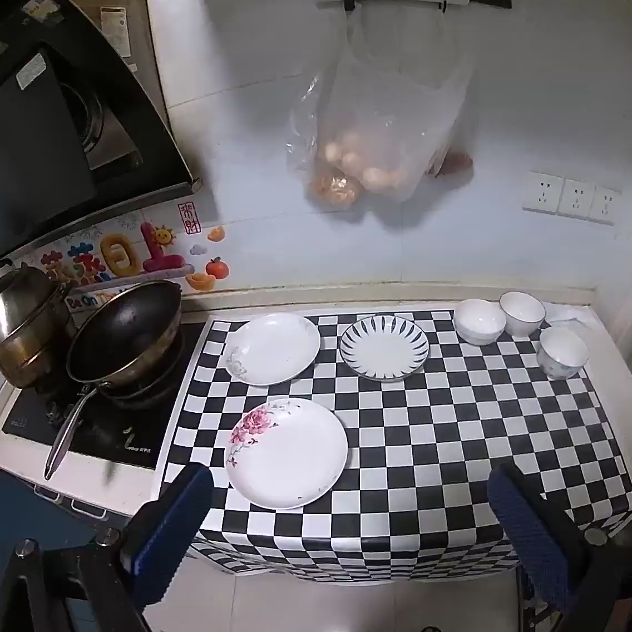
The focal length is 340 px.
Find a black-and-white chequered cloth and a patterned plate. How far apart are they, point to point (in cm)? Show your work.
Black-and-white chequered cloth: pixel (406, 510), depth ≈ 46.6 cm
Patterned plate: pixel (385, 347), depth ≈ 69.4 cm
Difference across the image ≈ 25.1 cm
Depth difference = 69.4 - 46.6 = 22.8 cm
Straight-line distance = sqrt(difference across the image^2 + depth difference^2) = sqrt(25.1^2 + 22.8^2) = 33.9 cm
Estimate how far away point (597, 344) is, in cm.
65.3
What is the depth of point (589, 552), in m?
0.06
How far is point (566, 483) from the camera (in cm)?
45.6
